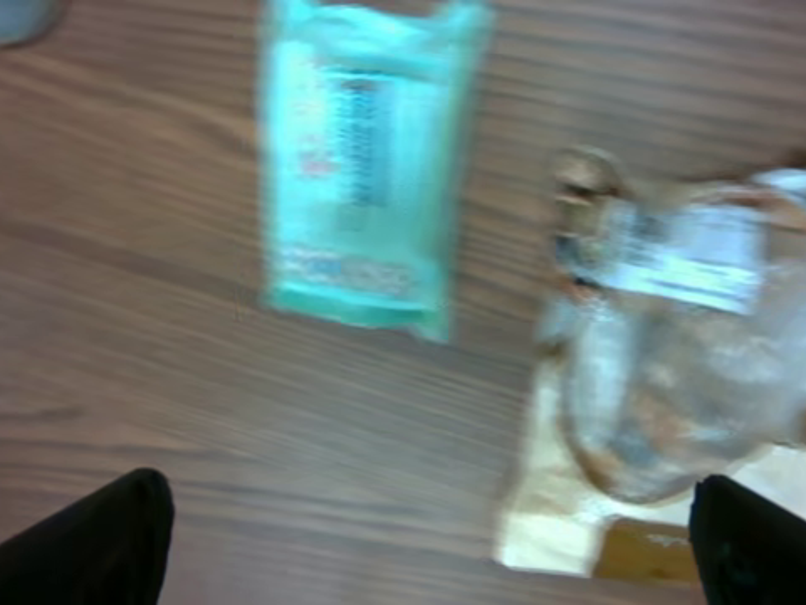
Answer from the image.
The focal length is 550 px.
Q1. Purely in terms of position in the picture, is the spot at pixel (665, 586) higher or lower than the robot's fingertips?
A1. lower

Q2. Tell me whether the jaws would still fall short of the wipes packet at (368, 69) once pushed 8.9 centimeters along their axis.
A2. yes

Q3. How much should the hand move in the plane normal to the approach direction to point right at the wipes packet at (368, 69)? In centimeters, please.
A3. left by 2.7 centimeters; up by 6.5 centimeters

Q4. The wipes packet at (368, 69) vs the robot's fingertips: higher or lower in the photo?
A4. higher

